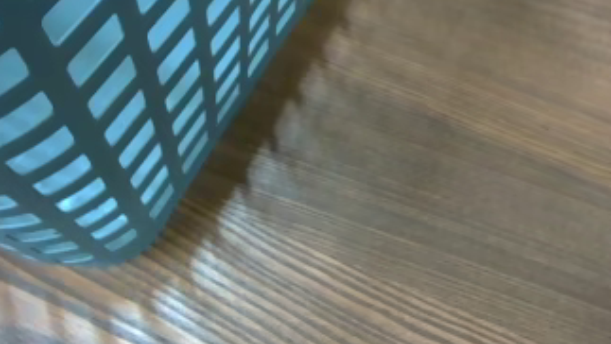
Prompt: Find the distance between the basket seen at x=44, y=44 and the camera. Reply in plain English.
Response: The basket seen at x=44, y=44 has a depth from the camera of 184 millimeters.

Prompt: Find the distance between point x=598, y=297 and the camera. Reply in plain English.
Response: Point x=598, y=297 has a depth from the camera of 356 millimeters.

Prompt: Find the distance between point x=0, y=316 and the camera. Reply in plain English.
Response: Point x=0, y=316 has a depth from the camera of 366 millimeters.

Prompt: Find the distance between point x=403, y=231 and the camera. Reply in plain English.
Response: Point x=403, y=231 has a depth from the camera of 380 millimeters.

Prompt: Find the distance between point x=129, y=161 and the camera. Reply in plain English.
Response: Point x=129, y=161 has a depth from the camera of 274 millimeters.

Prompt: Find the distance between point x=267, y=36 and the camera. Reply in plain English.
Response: Point x=267, y=36 has a depth from the camera of 369 millimeters.

